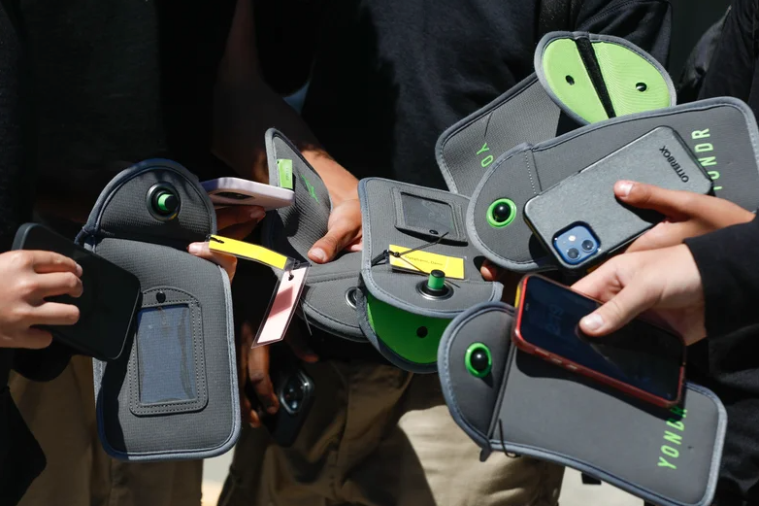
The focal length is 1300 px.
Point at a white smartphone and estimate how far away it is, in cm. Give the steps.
Pixel: (247, 193)
Edge pixels: (202, 185), (294, 199)
Apparent size = sqrt((294 - 202)^2 + (199 - 185)^2) = 93 px
Actual size: about 8.3 cm
Distance = focal length * actual size / apparent size = 1300 * 8.3 / 93 = 116.0 cm
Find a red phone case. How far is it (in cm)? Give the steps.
Pixel: (583, 368)
Edge pixels: (515, 314), (678, 399)
Apparent size = sqrt((678 - 515)^2 + (399 - 314)^2) = 184 px
Actual size: about 14.3 cm
Distance = focal length * actual size / apparent size = 1300 * 14.3 / 184 = 101.0 cm
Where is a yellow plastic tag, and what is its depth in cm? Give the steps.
Pixel: (247, 252)
Edge pixels: (208, 240), (288, 261)
Apparent size = sqrt((288 - 208)^2 + (261 - 240)^2) = 83 px
Actual size: about 7.2 cm
Distance = focal length * actual size / apparent size = 1300 * 7.2 / 83 = 112.8 cm
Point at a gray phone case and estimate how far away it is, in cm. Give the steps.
Pixel: (595, 142)
Edge pixels: (470, 212), (758, 133)
Apparent size = sqrt((758 - 470)^2 + (212 - 133)^2) = 299 px
Actual size: about 25.2 cm
Distance = focal length * actual size / apparent size = 1300 * 25.2 / 299 = 109.6 cm
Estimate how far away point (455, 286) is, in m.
1.129
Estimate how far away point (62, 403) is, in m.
1.227
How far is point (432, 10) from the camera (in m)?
1.289
